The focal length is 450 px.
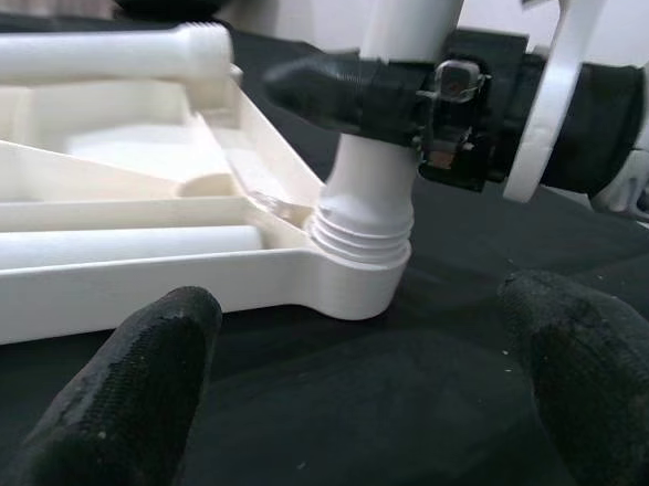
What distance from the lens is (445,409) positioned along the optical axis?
0.190 meters

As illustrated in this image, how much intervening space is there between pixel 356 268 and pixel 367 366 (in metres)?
0.044

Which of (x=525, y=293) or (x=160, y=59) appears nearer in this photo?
(x=525, y=293)

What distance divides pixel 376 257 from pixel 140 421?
158mm

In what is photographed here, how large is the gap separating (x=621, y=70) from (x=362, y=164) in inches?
3.92

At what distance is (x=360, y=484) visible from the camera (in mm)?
157

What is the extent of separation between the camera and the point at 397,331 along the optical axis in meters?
0.221

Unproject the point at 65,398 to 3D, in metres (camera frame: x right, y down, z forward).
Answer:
(-0.036, 0.022, 0.063)

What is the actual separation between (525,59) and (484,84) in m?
0.017

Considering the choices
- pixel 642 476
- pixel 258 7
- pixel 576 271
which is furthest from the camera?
pixel 258 7

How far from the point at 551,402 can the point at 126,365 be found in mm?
72

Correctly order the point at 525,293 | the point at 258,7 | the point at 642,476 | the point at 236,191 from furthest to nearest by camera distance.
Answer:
the point at 258,7 → the point at 236,191 → the point at 525,293 → the point at 642,476

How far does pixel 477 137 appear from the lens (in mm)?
164

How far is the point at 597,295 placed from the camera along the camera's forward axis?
0.079 metres

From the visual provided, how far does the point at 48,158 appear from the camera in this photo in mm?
245

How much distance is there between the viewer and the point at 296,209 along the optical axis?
0.779 ft

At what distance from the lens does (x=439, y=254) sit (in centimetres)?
29.4

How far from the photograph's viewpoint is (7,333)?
176mm

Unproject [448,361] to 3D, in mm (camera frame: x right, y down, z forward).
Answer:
(58, 56, 213)

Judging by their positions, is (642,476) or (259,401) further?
(259,401)

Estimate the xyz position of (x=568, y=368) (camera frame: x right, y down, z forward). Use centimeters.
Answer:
(4.1, 2.1, 7.6)

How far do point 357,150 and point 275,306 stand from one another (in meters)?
0.085

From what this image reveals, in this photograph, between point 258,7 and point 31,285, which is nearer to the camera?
point 31,285
